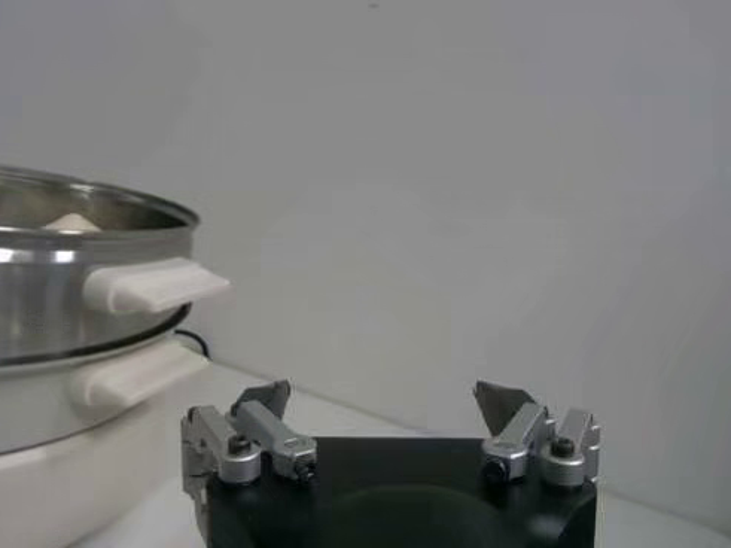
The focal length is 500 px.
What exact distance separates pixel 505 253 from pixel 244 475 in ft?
1.434

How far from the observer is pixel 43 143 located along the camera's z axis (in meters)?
0.708

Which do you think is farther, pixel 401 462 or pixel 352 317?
pixel 352 317

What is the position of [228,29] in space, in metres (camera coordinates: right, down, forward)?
(-0.168, -0.299, 0.603)

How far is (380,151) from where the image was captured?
56.2 cm

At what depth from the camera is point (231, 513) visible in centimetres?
12.9

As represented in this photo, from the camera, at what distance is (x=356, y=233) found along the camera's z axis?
580mm

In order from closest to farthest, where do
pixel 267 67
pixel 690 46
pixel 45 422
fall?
pixel 45 422 < pixel 690 46 < pixel 267 67

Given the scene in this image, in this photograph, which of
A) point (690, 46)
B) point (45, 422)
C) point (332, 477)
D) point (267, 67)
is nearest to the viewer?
point (332, 477)

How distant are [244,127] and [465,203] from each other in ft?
0.943

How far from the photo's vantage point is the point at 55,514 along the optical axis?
0.949ft

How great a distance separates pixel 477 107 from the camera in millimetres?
521

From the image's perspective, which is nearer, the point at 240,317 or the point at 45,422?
the point at 45,422

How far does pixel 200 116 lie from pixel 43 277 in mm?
436

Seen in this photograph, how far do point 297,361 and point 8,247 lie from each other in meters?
0.421

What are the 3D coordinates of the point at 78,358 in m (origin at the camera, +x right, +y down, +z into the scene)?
(-0.155, 0.045, 0.263)

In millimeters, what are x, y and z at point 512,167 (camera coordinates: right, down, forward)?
(154, -111, 517)

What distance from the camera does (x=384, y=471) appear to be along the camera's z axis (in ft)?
0.495

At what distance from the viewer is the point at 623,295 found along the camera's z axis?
0.498 metres

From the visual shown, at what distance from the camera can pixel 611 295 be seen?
0.502 metres

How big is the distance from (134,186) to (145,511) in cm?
45.2

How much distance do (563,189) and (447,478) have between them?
1.392ft

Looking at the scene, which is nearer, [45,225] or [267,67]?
[45,225]
